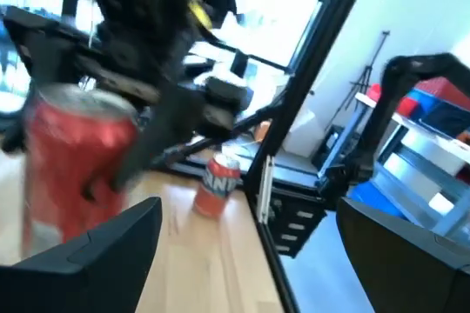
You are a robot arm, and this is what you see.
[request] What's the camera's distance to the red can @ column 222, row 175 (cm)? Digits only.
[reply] 51.8
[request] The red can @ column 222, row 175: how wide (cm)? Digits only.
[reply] 6.2
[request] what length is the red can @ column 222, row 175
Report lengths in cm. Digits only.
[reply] 12.6
